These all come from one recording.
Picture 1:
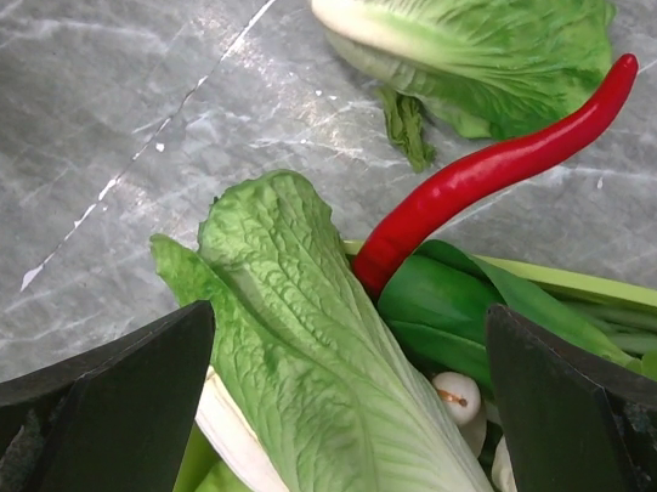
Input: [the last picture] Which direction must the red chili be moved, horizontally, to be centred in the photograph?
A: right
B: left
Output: B: left
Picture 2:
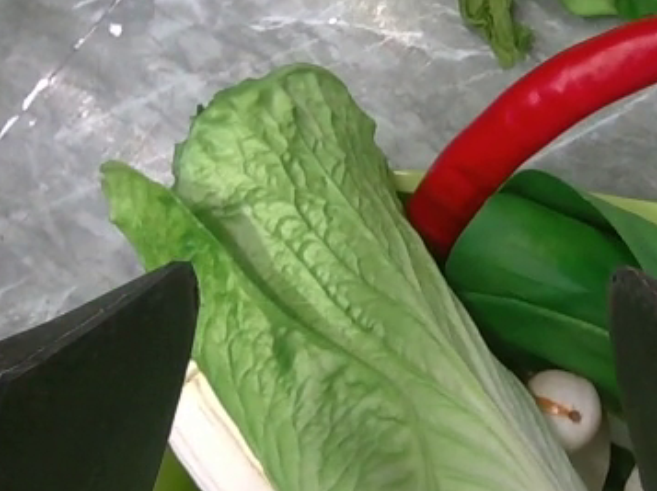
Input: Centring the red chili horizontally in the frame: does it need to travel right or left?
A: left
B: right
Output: A: left
